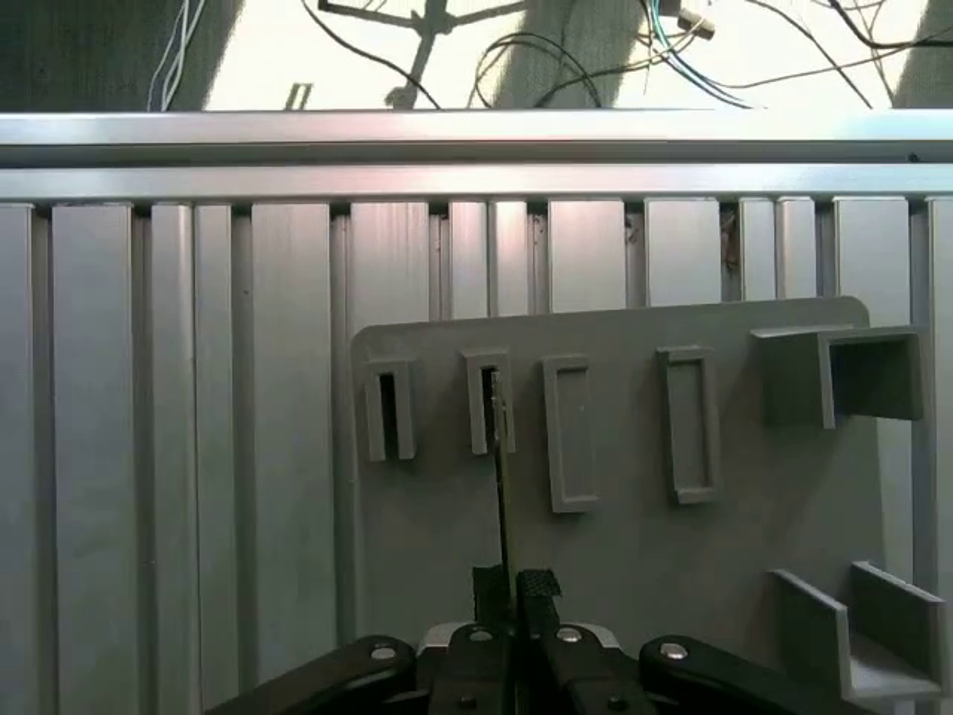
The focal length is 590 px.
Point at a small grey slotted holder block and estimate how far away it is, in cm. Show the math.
Position in the image: (693, 461)
Edges: (351, 527), (880, 497)
Span in the image = √((880 - 351)² + (527 - 497)²) = 530 px
Physical span ≈ 21.1 cm
Distance = focal length × physical span / span in the image = 590 × 21.1 / 530 = 23.5 cm
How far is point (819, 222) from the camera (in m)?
0.244
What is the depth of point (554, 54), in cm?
107.3
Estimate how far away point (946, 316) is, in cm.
24.2
